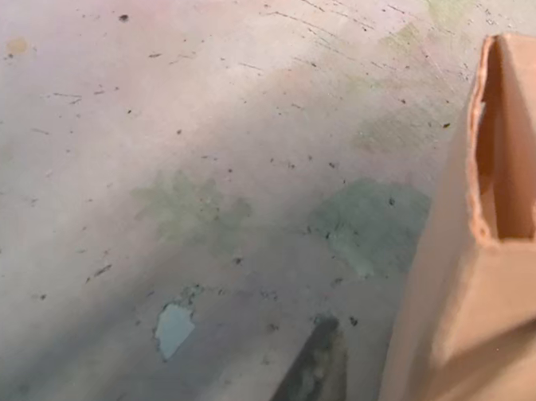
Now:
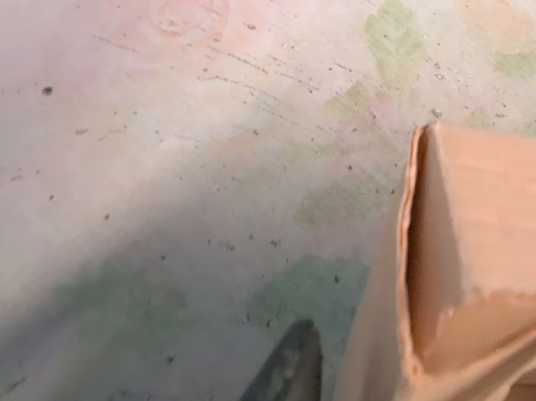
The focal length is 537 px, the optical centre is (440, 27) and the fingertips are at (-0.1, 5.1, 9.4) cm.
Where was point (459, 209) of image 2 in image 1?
out of view
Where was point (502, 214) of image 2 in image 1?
out of view
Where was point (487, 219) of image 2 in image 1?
out of view
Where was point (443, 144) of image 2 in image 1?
[515, 51]
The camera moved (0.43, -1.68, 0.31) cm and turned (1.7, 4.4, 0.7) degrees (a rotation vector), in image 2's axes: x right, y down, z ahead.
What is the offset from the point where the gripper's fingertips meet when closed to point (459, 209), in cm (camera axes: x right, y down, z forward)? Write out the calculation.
Same point in image 1: out of view, so can't triangulate
Depth by eye ~ 8.8 cm
Right of the camera ~ 0.3 cm
Down from the camera ~ 2.8 cm
From the fingertips = (right, down, depth) - fingertips = (0.3, 2.8, 8.8) - (-0.1, 5.1, 9.4) = (0.4, -2.3, -0.6) cm
If I closed now, would that point be between the fingertips? no
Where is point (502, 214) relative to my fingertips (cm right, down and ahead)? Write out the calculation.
Same point in image 1: out of view, so can't triangulate
Depth by eye ~ 9.0 cm
Right of the camera ~ 1.1 cm
Down from the camera ~ 2.9 cm
From the fingertips = (right, down, depth) - fingertips = (1.1, 2.9, 9.0) - (-0.1, 5.1, 9.4) = (1.2, -2.2, -0.4) cm
If I closed now, would that point be between the fingertips? no
